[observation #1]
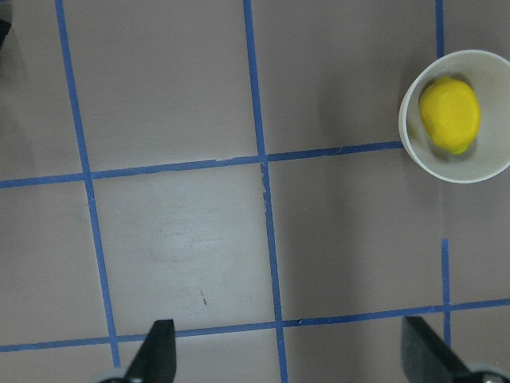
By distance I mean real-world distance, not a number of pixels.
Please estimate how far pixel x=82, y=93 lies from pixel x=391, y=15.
41.0cm

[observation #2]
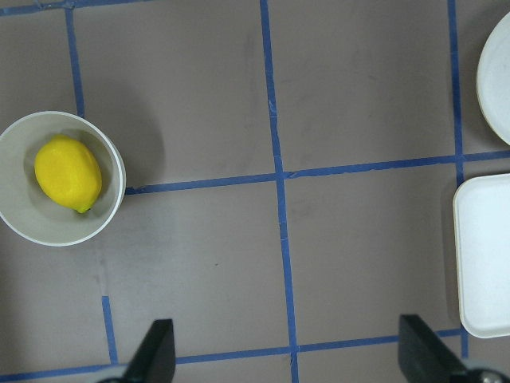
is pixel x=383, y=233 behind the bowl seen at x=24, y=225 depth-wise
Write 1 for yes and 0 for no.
1

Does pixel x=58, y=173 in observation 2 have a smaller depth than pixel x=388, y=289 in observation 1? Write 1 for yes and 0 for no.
1

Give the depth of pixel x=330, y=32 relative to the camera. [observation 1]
47.1cm

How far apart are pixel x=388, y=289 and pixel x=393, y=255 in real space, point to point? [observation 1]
4.9cm

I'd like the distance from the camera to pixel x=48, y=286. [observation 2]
49.7cm

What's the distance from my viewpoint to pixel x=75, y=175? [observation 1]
49.6cm

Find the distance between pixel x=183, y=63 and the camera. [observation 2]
47.0cm

